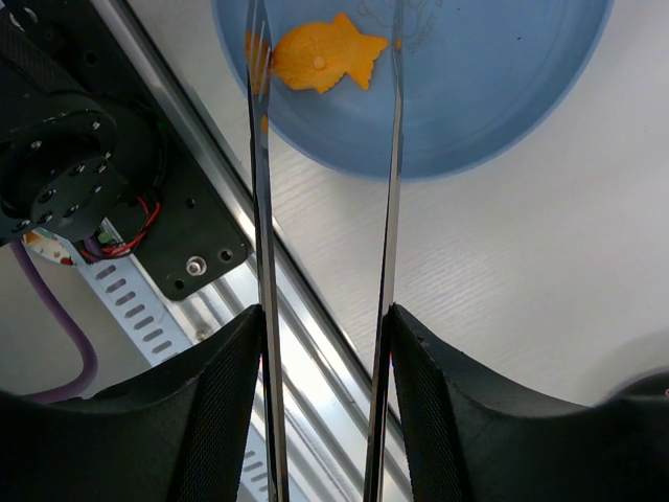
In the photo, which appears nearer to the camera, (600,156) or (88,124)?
(88,124)

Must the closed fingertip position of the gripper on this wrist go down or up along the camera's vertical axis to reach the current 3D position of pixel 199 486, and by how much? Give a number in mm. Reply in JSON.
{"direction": "down", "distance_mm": 22}

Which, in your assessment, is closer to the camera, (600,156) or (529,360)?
(600,156)

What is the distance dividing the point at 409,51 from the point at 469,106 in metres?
0.045

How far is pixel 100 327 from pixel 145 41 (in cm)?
20.0

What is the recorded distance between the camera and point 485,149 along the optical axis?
0.221 meters

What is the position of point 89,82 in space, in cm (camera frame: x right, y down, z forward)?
(-14.8, -10.4, 24.4)

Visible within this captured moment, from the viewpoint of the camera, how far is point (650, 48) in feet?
0.713

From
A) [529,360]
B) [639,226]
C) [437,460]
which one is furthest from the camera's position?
[529,360]

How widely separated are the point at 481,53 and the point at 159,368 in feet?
0.736

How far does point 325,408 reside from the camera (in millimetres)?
302

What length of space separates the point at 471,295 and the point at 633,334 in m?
0.108

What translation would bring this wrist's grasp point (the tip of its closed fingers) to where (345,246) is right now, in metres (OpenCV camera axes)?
(0.011, -0.026, 0.117)

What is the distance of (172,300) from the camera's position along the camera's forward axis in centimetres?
28.4

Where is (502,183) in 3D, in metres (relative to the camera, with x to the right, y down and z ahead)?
(0.101, -0.043, 0.245)

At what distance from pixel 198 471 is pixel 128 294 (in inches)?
9.66

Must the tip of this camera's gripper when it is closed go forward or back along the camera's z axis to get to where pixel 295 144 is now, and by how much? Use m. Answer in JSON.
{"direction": "forward", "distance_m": 0.075}

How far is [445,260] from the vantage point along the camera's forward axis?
26.2cm

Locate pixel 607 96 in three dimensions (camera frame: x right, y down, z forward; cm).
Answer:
(15.3, -8.8, 22.6)

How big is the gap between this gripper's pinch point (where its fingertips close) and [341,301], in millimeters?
129

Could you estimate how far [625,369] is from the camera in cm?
27.1

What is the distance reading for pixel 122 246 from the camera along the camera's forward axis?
0.868 feet

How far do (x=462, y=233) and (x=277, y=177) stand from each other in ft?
0.398

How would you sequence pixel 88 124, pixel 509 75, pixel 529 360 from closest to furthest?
pixel 88 124
pixel 509 75
pixel 529 360

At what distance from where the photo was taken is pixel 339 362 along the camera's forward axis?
0.953 feet

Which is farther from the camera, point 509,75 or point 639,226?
point 639,226

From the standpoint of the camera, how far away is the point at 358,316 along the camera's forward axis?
27.9 cm
